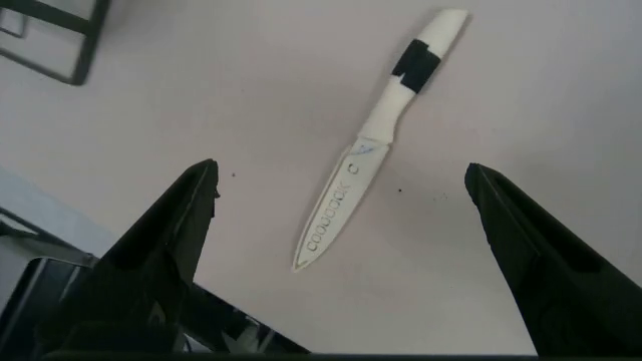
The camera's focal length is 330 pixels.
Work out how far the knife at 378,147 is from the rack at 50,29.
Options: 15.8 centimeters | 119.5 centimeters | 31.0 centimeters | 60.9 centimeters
31.0 centimeters
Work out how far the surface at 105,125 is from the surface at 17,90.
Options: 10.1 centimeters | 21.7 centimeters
10.1 centimeters
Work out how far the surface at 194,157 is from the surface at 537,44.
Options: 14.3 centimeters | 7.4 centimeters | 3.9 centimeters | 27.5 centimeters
27.5 centimeters
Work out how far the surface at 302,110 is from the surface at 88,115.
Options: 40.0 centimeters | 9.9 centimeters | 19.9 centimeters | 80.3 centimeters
19.9 centimeters
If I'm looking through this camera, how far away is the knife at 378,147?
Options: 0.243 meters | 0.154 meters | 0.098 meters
0.243 meters
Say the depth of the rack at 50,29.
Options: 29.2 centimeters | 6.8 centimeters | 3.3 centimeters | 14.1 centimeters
29.2 centimeters
